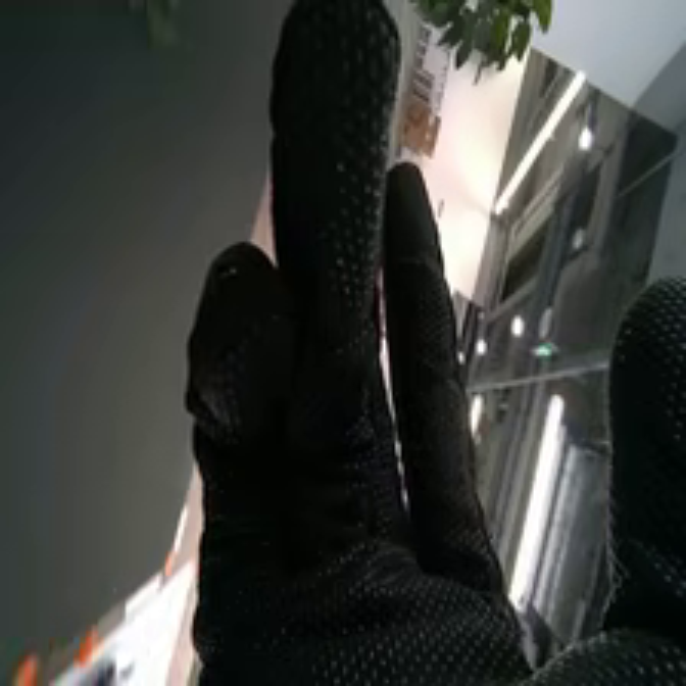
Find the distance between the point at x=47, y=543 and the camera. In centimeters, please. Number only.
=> 19.9
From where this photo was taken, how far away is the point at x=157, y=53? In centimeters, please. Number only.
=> 19.5
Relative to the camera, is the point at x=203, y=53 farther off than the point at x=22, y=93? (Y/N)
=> Y
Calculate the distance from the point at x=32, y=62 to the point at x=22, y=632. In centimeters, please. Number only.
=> 17.7
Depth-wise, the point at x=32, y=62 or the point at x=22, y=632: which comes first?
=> point at x=32, y=62
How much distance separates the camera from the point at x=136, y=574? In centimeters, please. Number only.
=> 28.8
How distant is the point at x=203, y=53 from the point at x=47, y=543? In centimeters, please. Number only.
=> 19.4
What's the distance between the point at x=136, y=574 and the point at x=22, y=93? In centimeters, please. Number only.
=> 22.9
